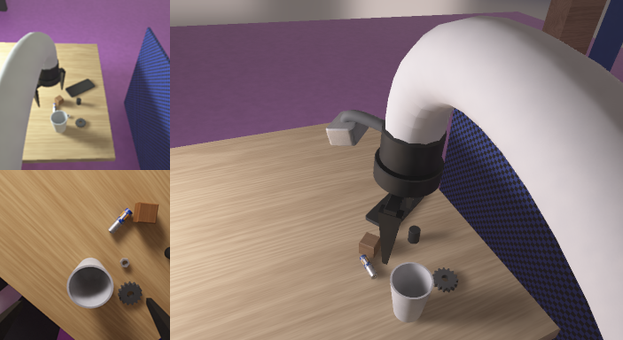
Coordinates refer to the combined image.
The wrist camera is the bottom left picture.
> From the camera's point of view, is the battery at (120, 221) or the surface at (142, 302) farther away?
The surface at (142, 302), it's more distant.
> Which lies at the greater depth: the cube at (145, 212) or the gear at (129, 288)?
The gear is more distant.
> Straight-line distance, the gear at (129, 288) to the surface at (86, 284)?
Just about 8.4cm.
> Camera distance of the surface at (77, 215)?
Around 30.4cm.
